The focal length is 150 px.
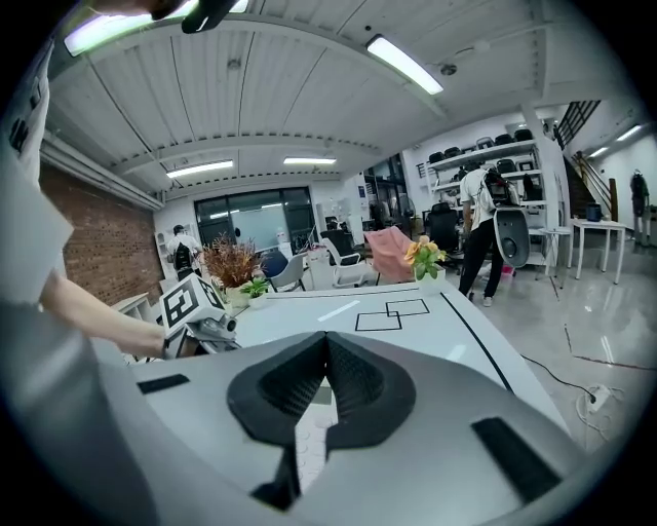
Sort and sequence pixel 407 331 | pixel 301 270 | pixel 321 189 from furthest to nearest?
pixel 321 189 > pixel 301 270 > pixel 407 331

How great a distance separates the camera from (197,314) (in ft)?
0.47

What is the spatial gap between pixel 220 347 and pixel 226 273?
0.40 metres

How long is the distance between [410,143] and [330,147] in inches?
69.98

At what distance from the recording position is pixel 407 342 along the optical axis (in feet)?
0.77

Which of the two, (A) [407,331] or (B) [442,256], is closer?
(A) [407,331]

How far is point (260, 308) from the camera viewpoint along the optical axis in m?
0.50

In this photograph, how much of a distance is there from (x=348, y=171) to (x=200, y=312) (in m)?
5.12

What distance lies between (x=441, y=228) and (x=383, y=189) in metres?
3.35

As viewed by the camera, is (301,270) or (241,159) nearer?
(301,270)

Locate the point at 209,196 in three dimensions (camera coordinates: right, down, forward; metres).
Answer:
(-3.099, -1.600, 3.351)

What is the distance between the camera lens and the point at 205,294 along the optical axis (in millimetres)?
171

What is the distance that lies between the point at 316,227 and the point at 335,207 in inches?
34.01

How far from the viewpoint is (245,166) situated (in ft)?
10.18

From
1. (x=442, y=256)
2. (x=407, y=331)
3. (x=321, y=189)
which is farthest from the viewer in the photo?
(x=321, y=189)

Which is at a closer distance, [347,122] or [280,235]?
[347,122]

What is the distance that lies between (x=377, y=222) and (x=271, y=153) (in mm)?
4000

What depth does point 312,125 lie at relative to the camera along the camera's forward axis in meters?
2.22

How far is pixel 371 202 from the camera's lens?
16.866 ft

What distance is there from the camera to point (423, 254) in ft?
1.14

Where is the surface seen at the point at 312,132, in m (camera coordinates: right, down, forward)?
(-0.277, -2.328, 2.407)

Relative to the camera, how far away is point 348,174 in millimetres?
4438

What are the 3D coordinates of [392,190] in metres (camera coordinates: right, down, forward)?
(2.285, -2.348, 4.957)
